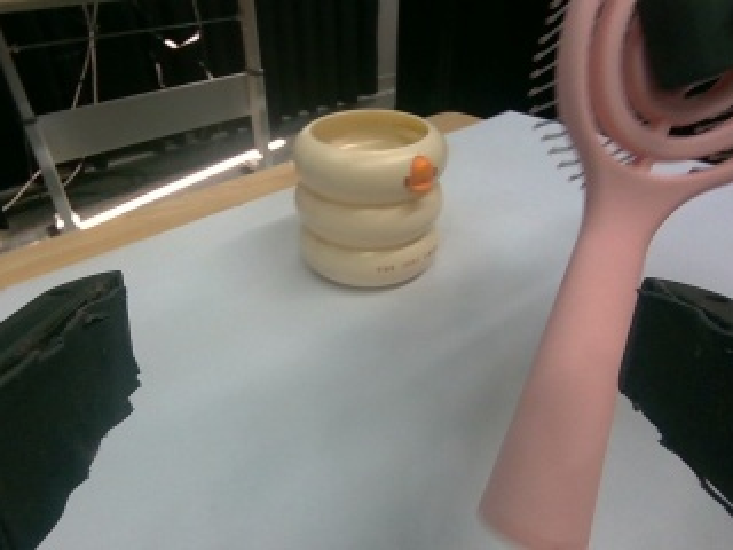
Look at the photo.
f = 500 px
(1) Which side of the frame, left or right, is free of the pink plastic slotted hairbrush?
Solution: Left
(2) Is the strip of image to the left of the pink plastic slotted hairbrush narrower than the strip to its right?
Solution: No
